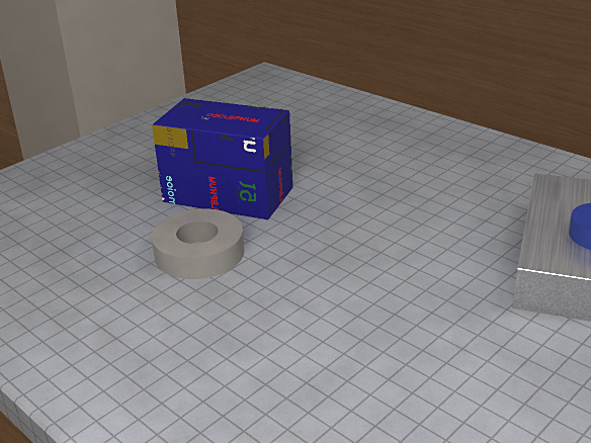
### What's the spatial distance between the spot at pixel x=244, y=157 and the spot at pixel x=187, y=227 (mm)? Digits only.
71

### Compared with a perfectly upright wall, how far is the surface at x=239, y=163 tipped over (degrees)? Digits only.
0

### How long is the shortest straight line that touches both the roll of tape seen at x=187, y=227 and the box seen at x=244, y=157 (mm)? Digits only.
25

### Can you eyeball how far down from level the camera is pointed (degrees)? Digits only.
32

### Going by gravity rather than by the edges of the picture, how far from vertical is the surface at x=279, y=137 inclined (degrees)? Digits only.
0

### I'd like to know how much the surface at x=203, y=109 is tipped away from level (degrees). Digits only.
0

